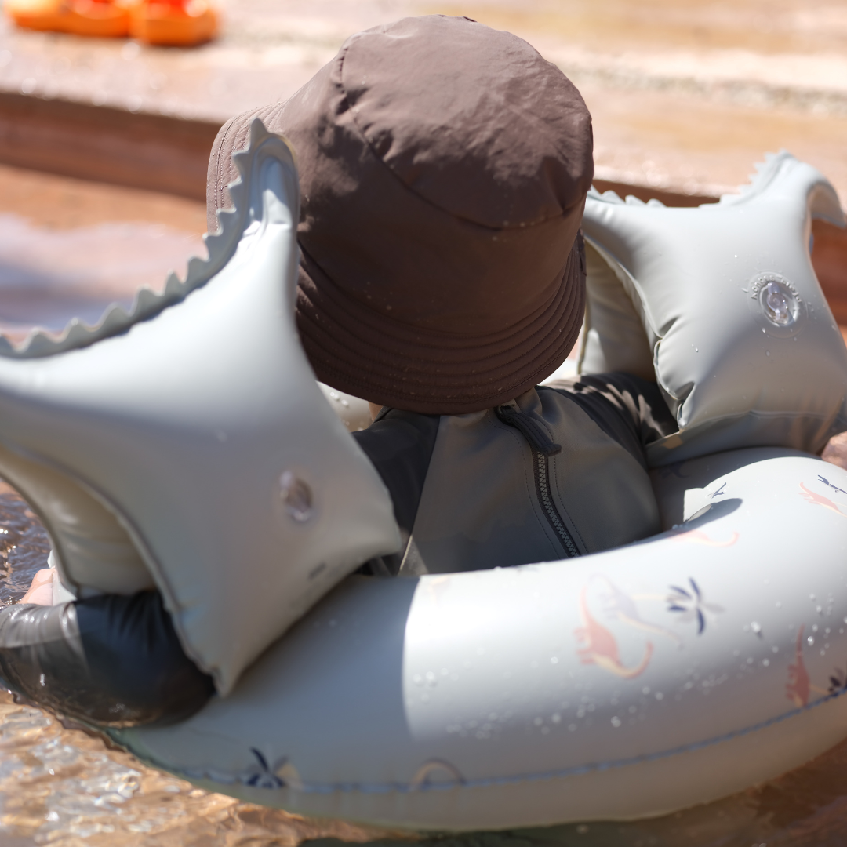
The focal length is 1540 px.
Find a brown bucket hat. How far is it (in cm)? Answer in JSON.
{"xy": [432, 212], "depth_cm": 88.8}
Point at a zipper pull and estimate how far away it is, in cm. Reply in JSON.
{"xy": [528, 430], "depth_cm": 99.3}
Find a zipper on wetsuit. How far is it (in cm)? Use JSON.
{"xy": [542, 468], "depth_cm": 100.2}
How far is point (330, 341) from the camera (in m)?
0.948
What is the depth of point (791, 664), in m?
0.923
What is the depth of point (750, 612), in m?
0.920
